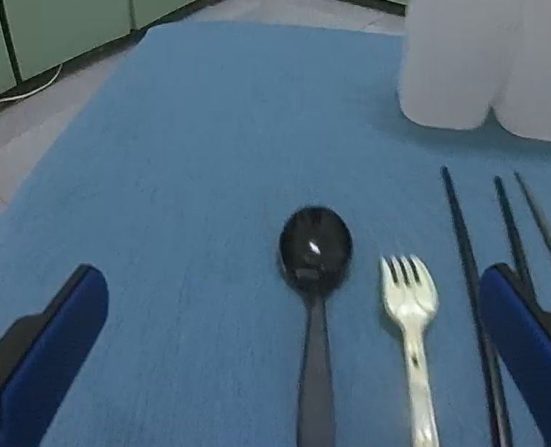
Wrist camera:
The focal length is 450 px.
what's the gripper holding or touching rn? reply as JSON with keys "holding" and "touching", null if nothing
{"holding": null, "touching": null}
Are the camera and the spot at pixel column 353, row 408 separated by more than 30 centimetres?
no
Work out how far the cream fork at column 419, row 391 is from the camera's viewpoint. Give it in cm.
~15.8 centimetres
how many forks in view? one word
One
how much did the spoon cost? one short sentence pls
Can't tell the spoon's price from a photo.
